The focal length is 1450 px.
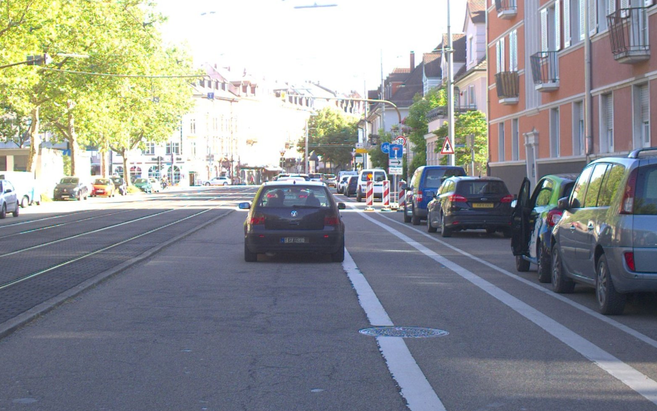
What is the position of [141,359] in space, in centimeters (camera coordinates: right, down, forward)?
(-152, 124, 1172)

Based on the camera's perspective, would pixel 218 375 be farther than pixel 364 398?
Yes

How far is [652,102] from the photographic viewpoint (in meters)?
33.8

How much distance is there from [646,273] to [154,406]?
6987 mm

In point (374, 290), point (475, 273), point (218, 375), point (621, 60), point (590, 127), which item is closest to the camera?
point (218, 375)

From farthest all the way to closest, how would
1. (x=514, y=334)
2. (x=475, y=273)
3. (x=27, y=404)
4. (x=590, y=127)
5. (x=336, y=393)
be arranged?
1. (x=590, y=127)
2. (x=475, y=273)
3. (x=514, y=334)
4. (x=336, y=393)
5. (x=27, y=404)

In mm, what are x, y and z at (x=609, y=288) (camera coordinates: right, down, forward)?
(3070, 898, 15891)

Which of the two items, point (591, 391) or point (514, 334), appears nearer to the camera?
point (591, 391)

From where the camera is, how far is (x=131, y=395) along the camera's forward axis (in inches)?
387

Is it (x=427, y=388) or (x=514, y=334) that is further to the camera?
(x=514, y=334)

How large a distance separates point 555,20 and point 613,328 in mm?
32194

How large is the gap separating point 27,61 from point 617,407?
201 ft

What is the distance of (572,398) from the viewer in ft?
32.8

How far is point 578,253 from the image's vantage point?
57.5 ft

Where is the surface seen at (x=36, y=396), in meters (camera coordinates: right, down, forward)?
(-1.99, 1.29, 9.82)

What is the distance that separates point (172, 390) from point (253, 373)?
0.98m

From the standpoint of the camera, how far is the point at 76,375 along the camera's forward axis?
1081cm

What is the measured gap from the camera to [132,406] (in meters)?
9.44

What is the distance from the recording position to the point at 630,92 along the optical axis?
117 ft

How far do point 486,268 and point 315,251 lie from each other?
2.79m

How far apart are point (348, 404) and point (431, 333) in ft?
14.0

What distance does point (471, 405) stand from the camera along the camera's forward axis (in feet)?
31.7

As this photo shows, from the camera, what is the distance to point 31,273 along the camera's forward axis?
19.8 meters
